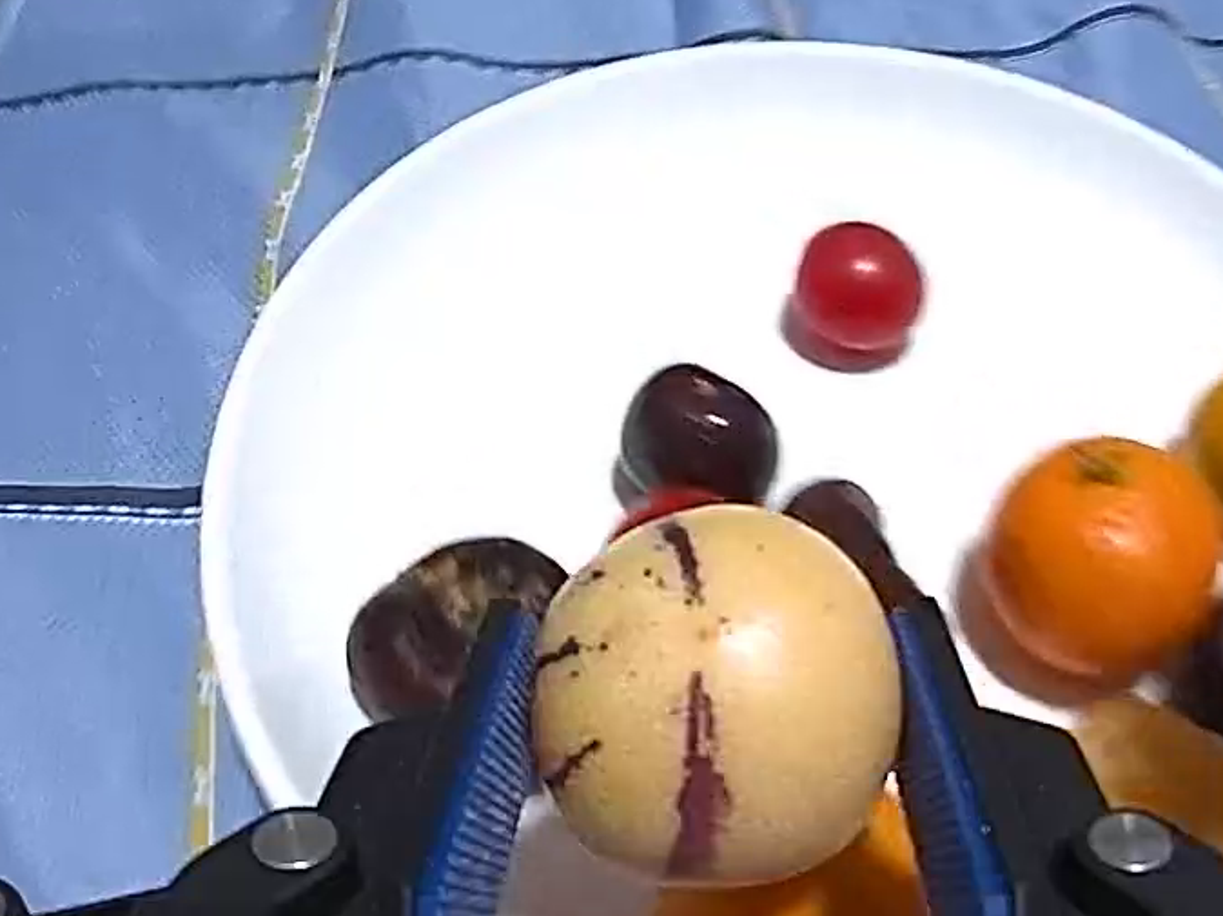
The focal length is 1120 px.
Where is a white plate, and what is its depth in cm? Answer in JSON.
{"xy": [436, 325], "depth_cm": 23.9}
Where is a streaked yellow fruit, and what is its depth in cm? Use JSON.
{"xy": [717, 697], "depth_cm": 9.7}
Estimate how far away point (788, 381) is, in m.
0.250
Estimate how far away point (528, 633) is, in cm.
11.4
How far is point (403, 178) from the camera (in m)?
0.244
